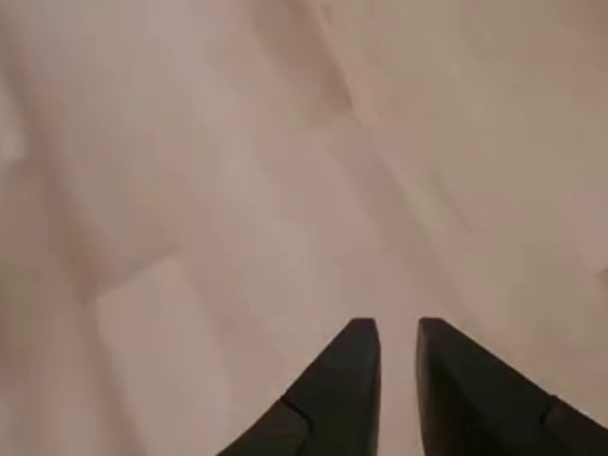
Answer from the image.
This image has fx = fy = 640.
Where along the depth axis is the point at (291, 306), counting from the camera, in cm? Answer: 24.7 centimeters
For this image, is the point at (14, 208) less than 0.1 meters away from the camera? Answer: no
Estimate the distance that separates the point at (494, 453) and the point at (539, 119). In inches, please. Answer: 7.8 inches
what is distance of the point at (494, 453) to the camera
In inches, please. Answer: 2.6 inches
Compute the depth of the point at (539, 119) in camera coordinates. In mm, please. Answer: 240 millimeters
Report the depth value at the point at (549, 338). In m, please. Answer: 0.220 meters
